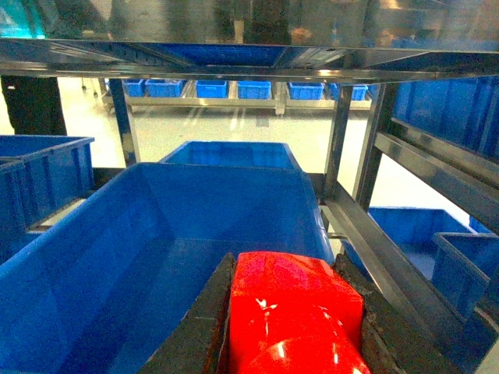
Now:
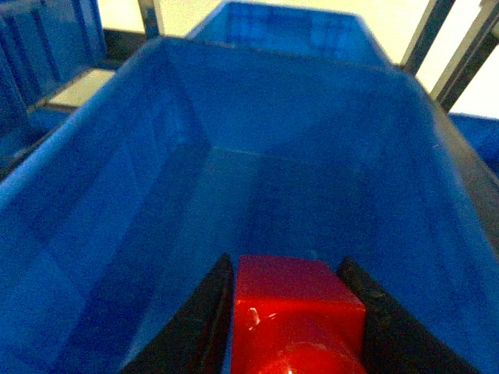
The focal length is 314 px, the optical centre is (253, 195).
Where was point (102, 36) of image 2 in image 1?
[91, 174]
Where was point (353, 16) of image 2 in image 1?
[281, 144]
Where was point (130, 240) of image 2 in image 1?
[108, 305]
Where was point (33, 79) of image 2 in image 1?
[35, 205]
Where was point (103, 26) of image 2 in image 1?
[93, 167]
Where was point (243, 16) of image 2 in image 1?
[201, 150]
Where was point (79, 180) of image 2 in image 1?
[78, 246]
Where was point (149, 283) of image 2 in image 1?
[122, 334]
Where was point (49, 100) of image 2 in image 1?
[41, 223]
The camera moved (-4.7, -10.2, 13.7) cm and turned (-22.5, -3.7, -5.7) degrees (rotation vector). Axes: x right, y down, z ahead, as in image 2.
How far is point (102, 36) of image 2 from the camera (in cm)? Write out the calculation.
Match in image 1: (91, 174)
Lens distortion: small
Corrected for the turn = (91, 174) rotated by (22.5, 3.7, 5.7) degrees = (108, 25)
Disparity in y = 25 - 36 = -11 px
Pixels from centre = 25 - 195 = -170 px
Depth = (focal length * move down - pixels from centre * move ahead) / disparity = (314 * (-10.2) - (-170) * 13.7) / (-11) = (-3202.8 - (-2329)) / (-11) = -873.8 / (-11) = 79.4 cm
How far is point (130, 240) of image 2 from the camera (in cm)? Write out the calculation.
Match in image 1: (108, 305)
Lens distortion: small
Corrected for the turn = (108, 305) rotated by (22.5, 3.7, 5.7) degrees = (135, 164)
Disparity in y = 164 - 240 = -76 px
Pixels from centre = 164 - 195 = -31 px
Depth = (focal length * move down - pixels from centre * move ahead) / disparity = (314 * (-10.2) - (-31) * 13.7) / (-76) = (-3202.8 - (-424.7)) / (-76) = -2778.1 / (-76) = 36.6 cm
